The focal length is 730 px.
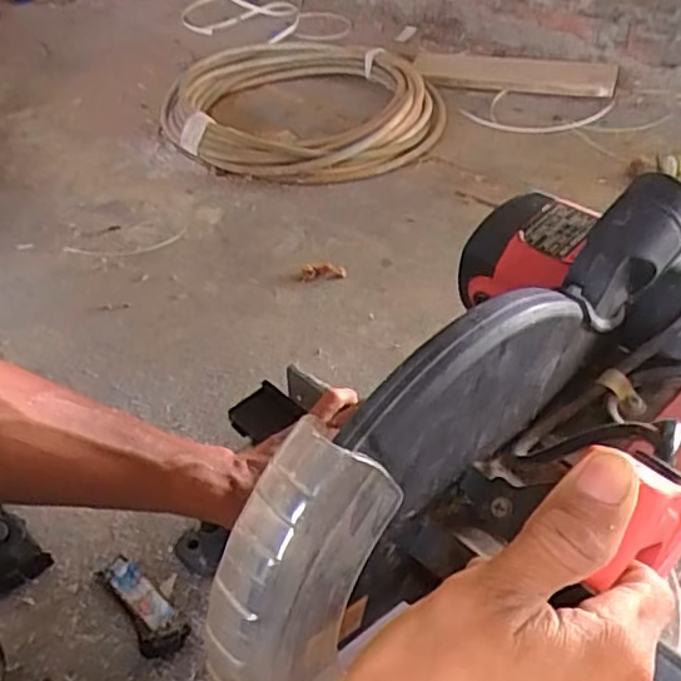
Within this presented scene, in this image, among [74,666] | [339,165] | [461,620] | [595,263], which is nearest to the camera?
[461,620]

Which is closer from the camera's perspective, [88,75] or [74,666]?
[74,666]

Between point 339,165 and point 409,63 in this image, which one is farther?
point 409,63

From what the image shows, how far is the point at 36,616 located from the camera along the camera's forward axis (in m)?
0.598

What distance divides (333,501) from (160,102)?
3.739 ft

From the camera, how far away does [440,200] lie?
1042 millimetres

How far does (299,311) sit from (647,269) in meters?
0.522

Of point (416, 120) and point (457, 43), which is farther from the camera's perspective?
point (457, 43)

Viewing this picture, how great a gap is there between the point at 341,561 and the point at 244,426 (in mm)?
340

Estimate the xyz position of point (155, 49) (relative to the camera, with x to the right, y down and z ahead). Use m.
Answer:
(-0.379, -0.597, 1.489)

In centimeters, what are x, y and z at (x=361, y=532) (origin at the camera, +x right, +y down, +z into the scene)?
(0.9, 8.0, 30.3)

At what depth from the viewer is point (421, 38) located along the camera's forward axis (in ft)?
4.828

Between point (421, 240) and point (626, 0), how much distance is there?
59.1cm

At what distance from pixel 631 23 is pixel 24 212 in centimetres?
99.3

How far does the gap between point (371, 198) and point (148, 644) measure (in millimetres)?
679

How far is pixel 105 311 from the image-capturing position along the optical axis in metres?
0.883

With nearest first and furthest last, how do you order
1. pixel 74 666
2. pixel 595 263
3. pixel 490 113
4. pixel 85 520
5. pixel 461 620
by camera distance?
1. pixel 461 620
2. pixel 595 263
3. pixel 74 666
4. pixel 85 520
5. pixel 490 113

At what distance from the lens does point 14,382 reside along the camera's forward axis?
16.03 inches

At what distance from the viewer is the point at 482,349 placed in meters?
0.319

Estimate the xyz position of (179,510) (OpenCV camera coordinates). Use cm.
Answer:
(-10.6, 11.2, 47.9)

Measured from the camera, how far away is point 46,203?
1059 mm

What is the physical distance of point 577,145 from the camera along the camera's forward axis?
42.97 inches

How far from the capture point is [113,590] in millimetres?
605
